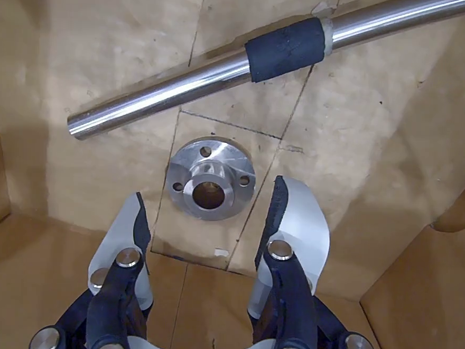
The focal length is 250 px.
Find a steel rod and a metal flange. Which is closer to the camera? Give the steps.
Steel rod: at (183, 85), depth ≈ 12.1 cm
Metal flange: at (210, 180), depth ≈ 14.8 cm
Compare the depths: 12.1 < 14.8
Closer to the camera: steel rod
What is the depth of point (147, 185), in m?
0.166
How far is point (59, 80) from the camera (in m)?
0.136
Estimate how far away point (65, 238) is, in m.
0.180
